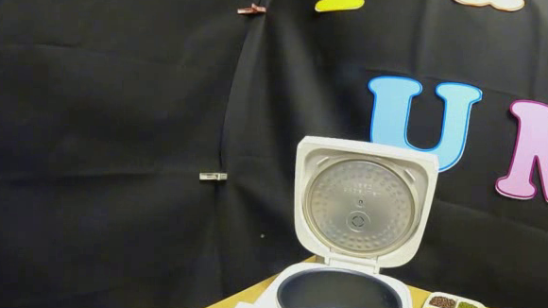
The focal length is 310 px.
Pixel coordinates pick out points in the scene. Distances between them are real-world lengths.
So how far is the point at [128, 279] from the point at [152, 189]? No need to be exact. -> 34 cm
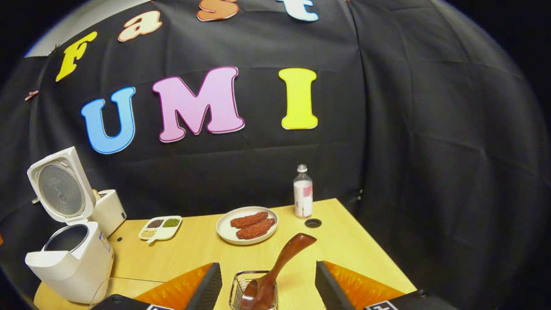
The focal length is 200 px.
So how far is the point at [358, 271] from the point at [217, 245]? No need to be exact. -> 40 cm
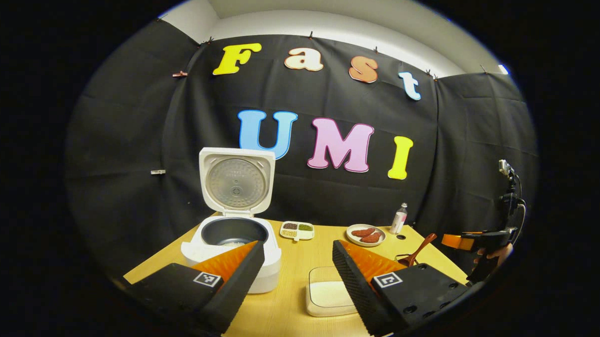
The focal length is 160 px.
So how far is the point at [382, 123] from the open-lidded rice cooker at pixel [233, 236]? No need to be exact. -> 98 cm
